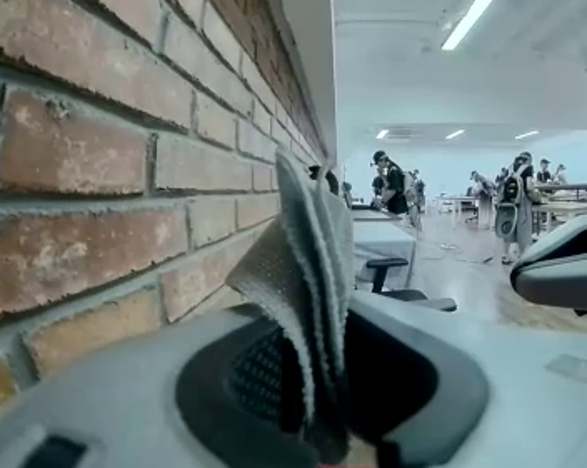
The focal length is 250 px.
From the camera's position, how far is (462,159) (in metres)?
3.953

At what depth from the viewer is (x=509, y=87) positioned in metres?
2.649

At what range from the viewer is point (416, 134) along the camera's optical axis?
3.946m

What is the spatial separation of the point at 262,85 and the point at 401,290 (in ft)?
4.444

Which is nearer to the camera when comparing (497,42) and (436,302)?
(436,302)

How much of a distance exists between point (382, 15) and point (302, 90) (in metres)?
2.148

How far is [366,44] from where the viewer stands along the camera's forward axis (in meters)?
2.580

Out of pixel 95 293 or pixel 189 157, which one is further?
pixel 189 157

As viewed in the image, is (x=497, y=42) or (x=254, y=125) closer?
(x=254, y=125)

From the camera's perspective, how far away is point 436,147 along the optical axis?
404.7 cm

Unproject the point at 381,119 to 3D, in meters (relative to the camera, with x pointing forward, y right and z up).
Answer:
(3.480, 1.374, 1.764)

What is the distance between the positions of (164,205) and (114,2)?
16.4cm

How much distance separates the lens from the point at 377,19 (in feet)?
6.367

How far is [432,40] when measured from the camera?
2.241 metres

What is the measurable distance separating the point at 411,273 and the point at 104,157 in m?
1.587

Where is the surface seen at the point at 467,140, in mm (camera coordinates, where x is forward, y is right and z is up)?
(3816, 3261, 1604)

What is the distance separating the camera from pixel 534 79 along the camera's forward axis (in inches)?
95.78

